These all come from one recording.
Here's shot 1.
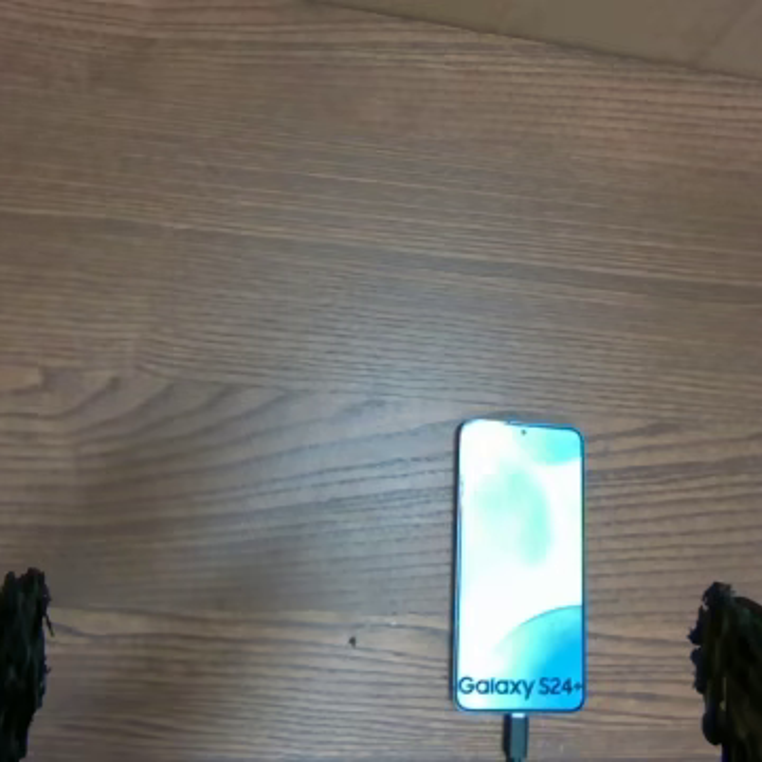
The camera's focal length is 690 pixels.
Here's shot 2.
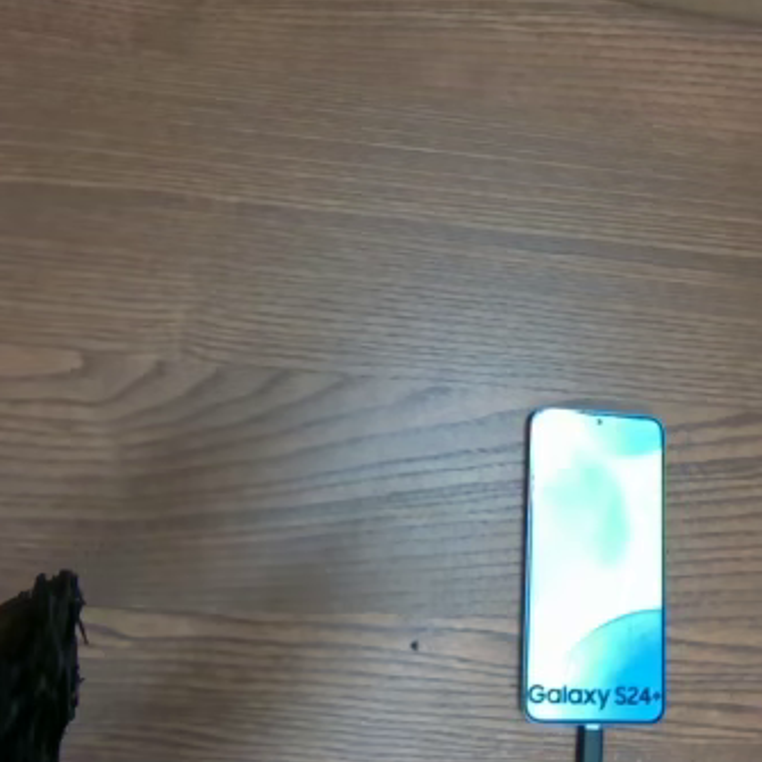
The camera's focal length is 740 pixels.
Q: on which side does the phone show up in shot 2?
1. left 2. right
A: 2
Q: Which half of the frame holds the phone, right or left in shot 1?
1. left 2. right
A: 2
